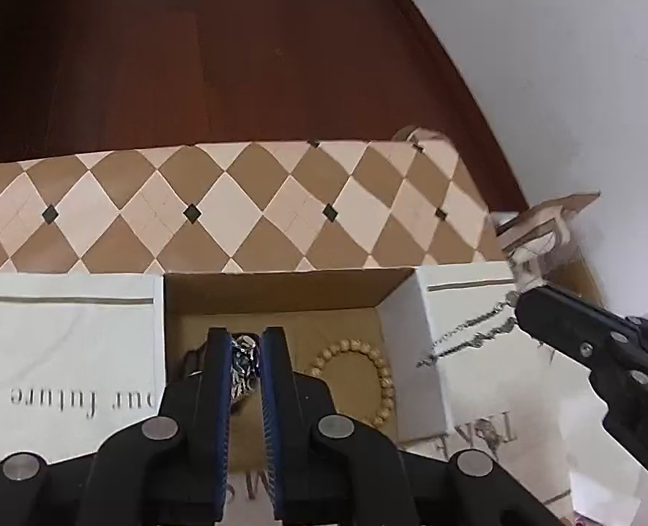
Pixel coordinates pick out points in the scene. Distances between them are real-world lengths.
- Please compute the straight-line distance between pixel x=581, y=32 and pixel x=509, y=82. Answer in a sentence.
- I get 0.275 m.
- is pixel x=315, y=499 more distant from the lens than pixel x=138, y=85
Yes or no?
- no
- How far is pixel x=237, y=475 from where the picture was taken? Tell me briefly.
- Roughly 0.286 m.
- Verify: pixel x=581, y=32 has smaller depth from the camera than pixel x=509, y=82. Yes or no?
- yes
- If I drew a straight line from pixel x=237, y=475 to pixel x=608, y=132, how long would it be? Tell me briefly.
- Close to 0.932 m.
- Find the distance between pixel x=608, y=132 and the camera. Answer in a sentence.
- The depth is 0.789 m.
